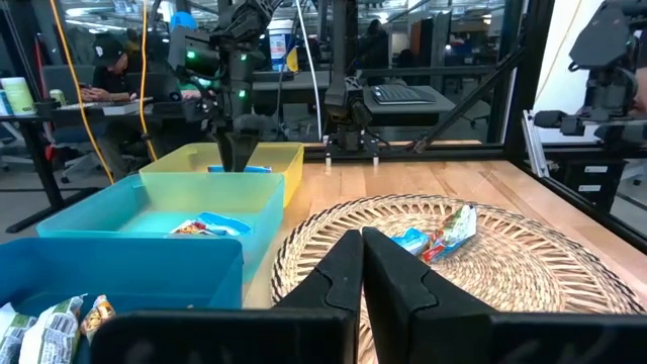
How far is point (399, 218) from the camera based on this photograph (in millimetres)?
489

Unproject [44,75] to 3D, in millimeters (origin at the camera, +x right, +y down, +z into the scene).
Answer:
(-1976, -773, 2273)

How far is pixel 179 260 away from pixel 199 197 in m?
0.208

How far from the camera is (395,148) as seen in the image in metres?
0.790

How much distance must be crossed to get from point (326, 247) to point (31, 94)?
262.7 centimetres

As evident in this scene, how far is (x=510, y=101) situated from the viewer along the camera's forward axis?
28.56 inches

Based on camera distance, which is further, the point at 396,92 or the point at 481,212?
the point at 396,92

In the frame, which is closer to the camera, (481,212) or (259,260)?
(259,260)

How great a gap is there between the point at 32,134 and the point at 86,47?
3.292 feet

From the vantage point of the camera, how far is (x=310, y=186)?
640 mm

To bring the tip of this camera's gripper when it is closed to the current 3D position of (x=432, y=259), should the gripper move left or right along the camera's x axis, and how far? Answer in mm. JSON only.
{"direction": "right", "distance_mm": 114}

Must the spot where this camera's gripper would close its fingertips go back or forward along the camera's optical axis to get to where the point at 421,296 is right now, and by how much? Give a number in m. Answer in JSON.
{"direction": "back", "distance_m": 0.048}

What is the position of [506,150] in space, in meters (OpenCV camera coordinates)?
(0.411, -0.080, 0.741)

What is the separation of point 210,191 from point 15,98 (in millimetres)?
2335

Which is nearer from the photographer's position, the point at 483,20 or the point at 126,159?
the point at 126,159

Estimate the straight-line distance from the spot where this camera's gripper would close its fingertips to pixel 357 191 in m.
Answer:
0.497

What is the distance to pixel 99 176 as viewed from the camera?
3.353 meters

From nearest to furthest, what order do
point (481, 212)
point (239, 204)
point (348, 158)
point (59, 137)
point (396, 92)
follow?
point (481, 212)
point (239, 204)
point (348, 158)
point (396, 92)
point (59, 137)

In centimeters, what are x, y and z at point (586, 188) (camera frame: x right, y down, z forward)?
(60.0, 0.7, 74.6)

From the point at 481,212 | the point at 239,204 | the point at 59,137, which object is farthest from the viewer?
the point at 59,137

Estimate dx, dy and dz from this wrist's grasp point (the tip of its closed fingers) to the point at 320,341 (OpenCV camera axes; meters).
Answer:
(-0.011, -0.002, -0.074)

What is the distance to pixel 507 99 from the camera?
728mm

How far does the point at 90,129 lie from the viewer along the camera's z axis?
6.599 ft

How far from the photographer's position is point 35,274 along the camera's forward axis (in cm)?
35.6

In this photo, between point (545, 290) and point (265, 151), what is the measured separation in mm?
543

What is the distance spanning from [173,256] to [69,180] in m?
3.826

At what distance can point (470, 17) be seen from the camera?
3271mm
